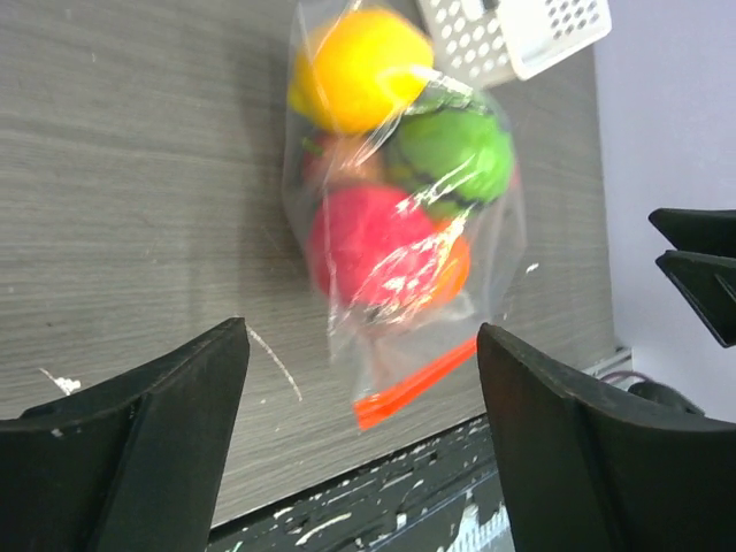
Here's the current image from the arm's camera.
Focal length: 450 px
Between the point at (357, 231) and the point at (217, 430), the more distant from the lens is the point at (357, 231).
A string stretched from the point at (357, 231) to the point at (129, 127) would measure 14 centimetres.
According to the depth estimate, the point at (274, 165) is 31 centimetres from the camera.
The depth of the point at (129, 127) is 25 centimetres.
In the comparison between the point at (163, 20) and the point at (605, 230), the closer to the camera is the point at (163, 20).
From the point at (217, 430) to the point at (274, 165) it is 23 centimetres.
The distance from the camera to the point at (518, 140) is 56 centimetres.
